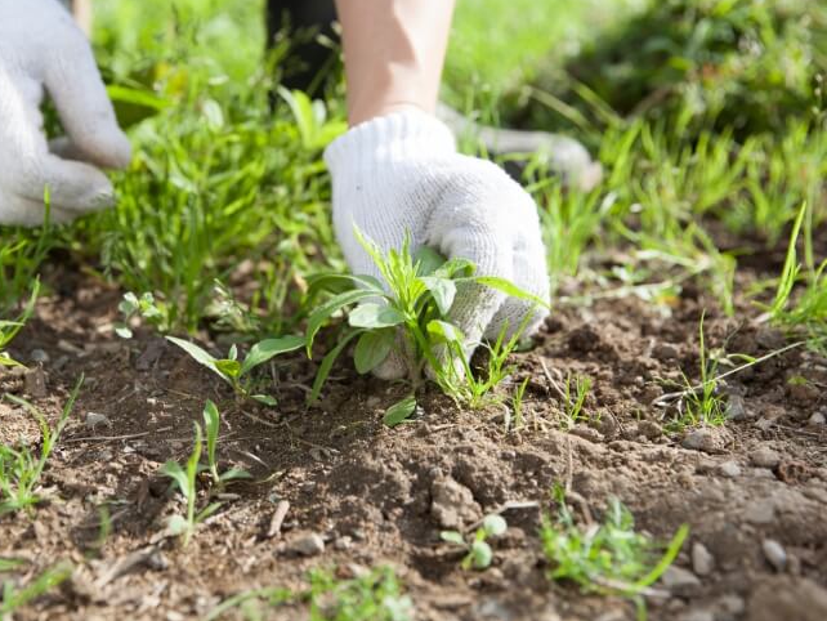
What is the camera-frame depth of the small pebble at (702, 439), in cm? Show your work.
Edge pixels: (681, 436), (729, 441)
Real size across the view ≈ 2.4 cm
Size in the image = √((729 − 681)² + (441 − 436)²) = 48 px
Focal length ≈ 1280 px
Depth = focal length × real size ÷ size in the image = 1280 × 2.4 ÷ 48 = 64.0 cm
